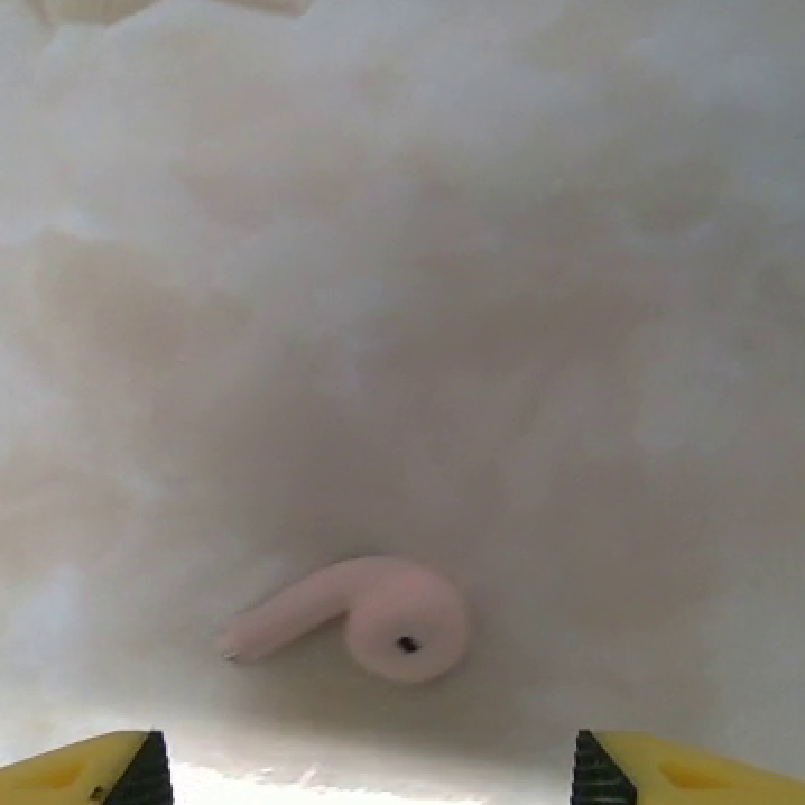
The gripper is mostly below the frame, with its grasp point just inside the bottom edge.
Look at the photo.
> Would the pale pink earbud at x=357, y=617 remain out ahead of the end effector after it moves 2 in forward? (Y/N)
N.
